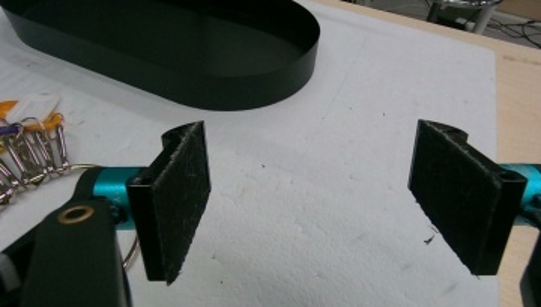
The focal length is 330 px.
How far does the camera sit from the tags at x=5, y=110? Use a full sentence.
Measured from the camera, the tags at x=5, y=110 is 22.3 cm away.
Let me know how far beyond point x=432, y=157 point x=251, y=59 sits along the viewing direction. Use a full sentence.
Depth-wise, point x=251, y=59 exceeds point x=432, y=157 by 19.5 cm.
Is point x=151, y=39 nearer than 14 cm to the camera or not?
No.
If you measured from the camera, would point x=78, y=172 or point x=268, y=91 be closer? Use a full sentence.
Of the two, point x=78, y=172 and point x=268, y=91, the one nearest the camera is point x=78, y=172.
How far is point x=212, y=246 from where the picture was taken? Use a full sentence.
In camera coordinates, point x=212, y=246 has a depth of 16.7 cm.
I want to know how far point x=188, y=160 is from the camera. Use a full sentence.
Measured from the camera, point x=188, y=160 is 9.4 cm away.
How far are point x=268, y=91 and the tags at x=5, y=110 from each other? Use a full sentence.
The tags at x=5, y=110 lies at a distance from point x=268, y=91 of about 17.6 cm.
